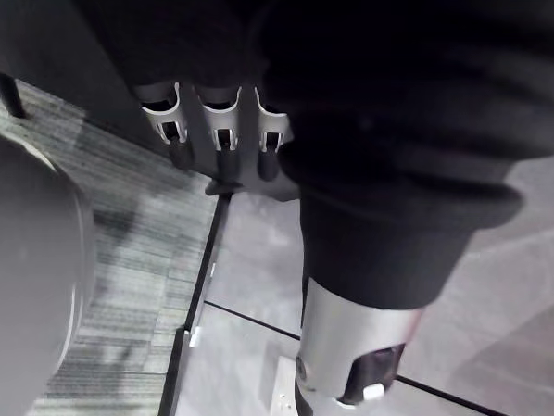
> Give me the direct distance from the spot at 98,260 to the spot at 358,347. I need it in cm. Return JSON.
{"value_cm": 63.0}
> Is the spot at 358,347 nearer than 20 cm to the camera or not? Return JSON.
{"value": true}
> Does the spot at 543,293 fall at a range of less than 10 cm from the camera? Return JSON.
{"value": false}
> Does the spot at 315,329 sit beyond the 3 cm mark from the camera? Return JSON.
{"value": true}
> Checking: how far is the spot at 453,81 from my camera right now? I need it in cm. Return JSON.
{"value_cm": 4.0}
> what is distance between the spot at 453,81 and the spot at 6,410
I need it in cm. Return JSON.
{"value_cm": 21.3}
